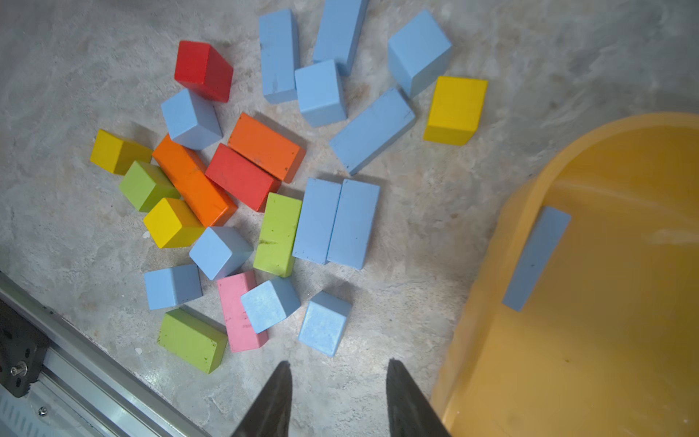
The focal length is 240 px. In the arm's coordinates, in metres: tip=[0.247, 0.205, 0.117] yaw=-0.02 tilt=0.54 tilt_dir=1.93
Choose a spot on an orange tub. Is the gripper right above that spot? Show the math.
Orange tub: at (623, 359)
Going straight down, the gripper lands at: (370, 301)
Gap right in the image ≈ 0.165 m
Gap up in the image ≈ -0.025 m
Image right, in the arm's axes = (cos(yaw), sin(yaw)) = (cos(-0.02), sin(-0.02)) = (1.000, -0.020)
Image up, in the arm's axes = (-sin(yaw), cos(yaw)) = (0.020, 1.000)
Move = gap right * image right + gap up * image up = 0.165 * (1.000, -0.020) + (-0.025) * (0.020, 1.000) = (0.165, -0.028) m
Goal = tip + move = (0.247, 0.205) + (0.165, -0.028) = (0.412, 0.177) m
Distance to move = sqrt(0.165^2 + (-0.028)^2) = 0.167 m
Lined up (within 0.02 m)? 0.167 >= 0.02, so no
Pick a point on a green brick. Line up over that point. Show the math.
Green brick: at (277, 233)
Going straight down, the gripper lands at: (370, 301)
Gap right in the image ≈ -0.074 m
Gap up in the image ≈ 0.051 m
Image right, in the arm's axes = (cos(yaw), sin(yaw)) = (cos(-0.02), sin(-0.02)) = (1.000, -0.020)
Image up, in the arm's axes = (-sin(yaw), cos(yaw)) = (0.020, 1.000)
Move = gap right * image right + gap up * image up = -0.074 * (1.000, -0.020) + 0.051 * (0.020, 1.000) = (-0.073, 0.052) m
Goal = tip + move = (0.247, 0.205) + (-0.073, 0.052) = (0.174, 0.257) m
Distance to move = sqrt((-0.073)^2 + 0.052^2) = 0.090 m
Already lined up (within 0.02 m)? 0.090 >= 0.02, so no
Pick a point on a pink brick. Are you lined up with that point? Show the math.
Pink brick: at (235, 314)
Going straight down, the gripper lands at: (370, 301)
Gap right in the image ≈ -0.113 m
Gap up in the image ≈ -0.013 m
Image right, in the arm's axes = (cos(yaw), sin(yaw)) = (cos(-0.02), sin(-0.02)) = (1.000, -0.020)
Image up, in the arm's axes = (-sin(yaw), cos(yaw)) = (0.020, 1.000)
Move = gap right * image right + gap up * image up = -0.113 * (1.000, -0.020) + (-0.013) * (0.020, 1.000) = (-0.113, -0.011) m
Goal = tip + move = (0.247, 0.205) + (-0.113, -0.011) = (0.134, 0.194) m
Distance to move = sqrt((-0.113)^2 + (-0.011)^2) = 0.114 m
Lined up (within 0.02 m)? 0.114 >= 0.02, so no
